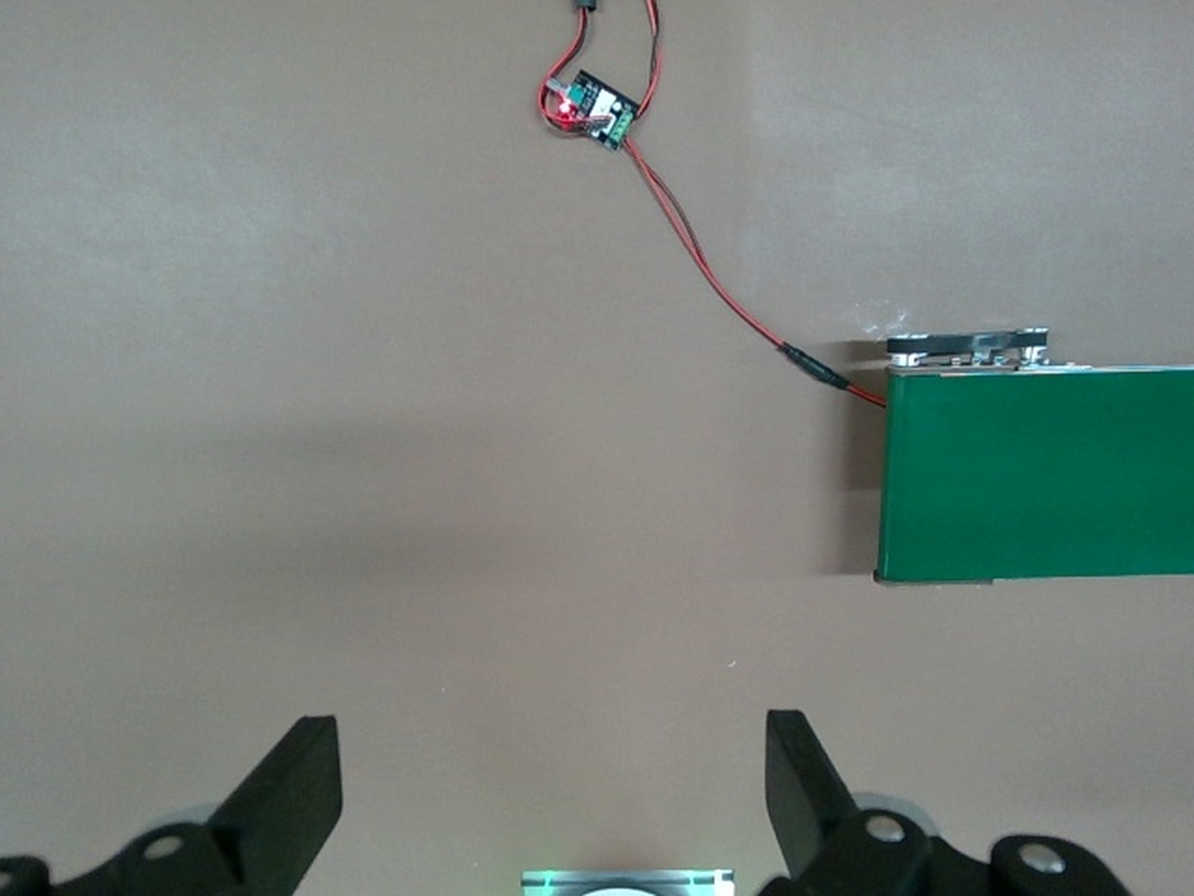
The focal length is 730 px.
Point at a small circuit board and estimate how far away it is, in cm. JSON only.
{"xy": [594, 101], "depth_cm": 50.4}
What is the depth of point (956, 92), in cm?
50.8
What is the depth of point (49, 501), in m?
0.588
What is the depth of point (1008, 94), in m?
0.508
